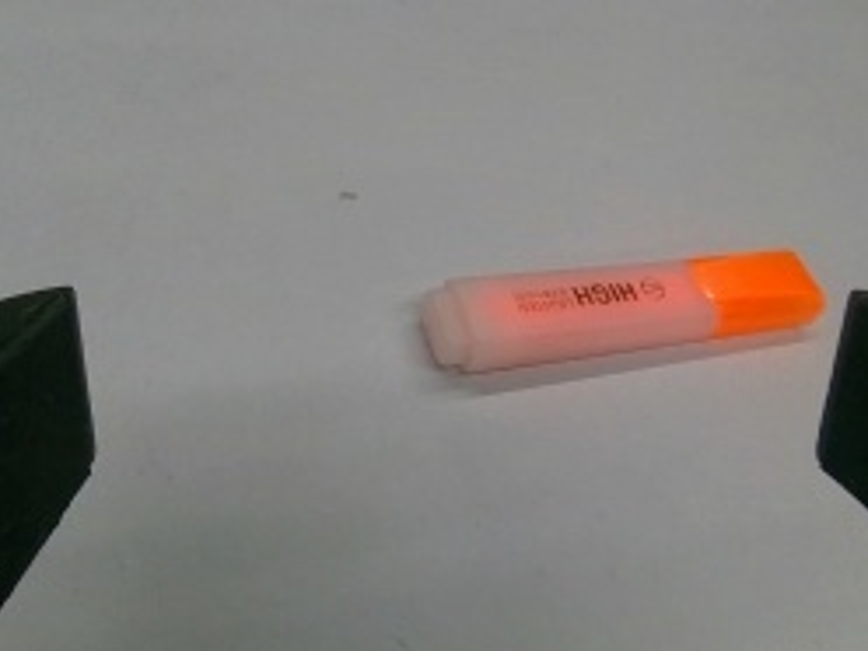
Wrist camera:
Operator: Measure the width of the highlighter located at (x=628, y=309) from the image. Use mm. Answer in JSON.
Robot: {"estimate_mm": 23}
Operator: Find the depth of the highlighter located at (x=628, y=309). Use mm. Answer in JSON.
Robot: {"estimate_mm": 204}
